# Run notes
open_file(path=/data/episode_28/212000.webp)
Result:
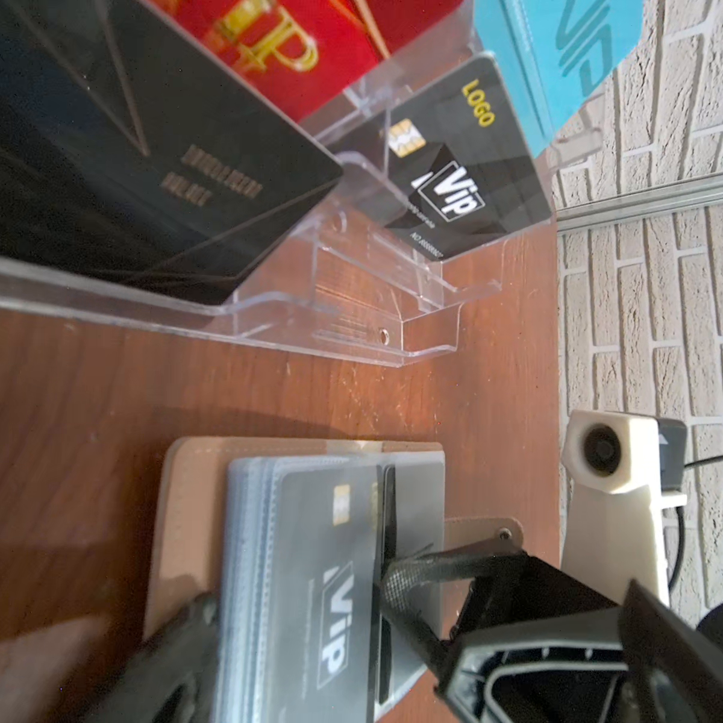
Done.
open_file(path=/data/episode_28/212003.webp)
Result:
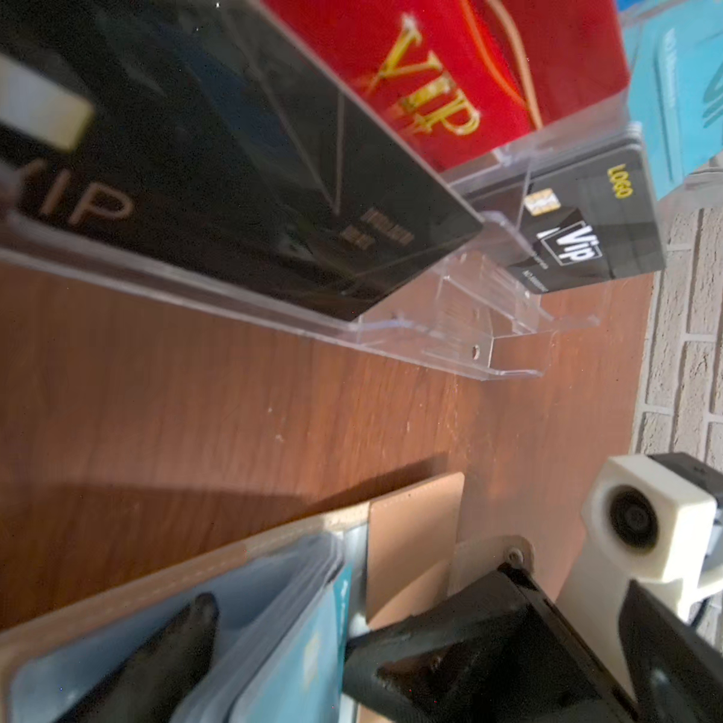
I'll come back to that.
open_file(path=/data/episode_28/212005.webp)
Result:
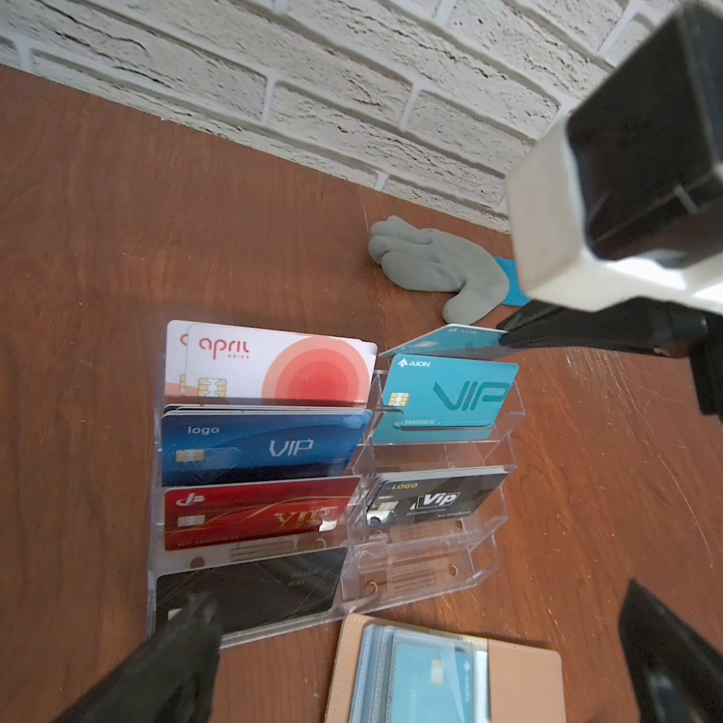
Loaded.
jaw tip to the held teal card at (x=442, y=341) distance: 13.5 cm
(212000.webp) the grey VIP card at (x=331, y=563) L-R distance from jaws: 2.7 cm to the left
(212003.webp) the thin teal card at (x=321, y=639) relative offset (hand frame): 2.7 cm to the left, then 2.3 cm down, then 0.9 cm forward
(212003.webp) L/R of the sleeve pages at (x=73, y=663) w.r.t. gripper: left
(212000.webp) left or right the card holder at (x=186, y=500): left
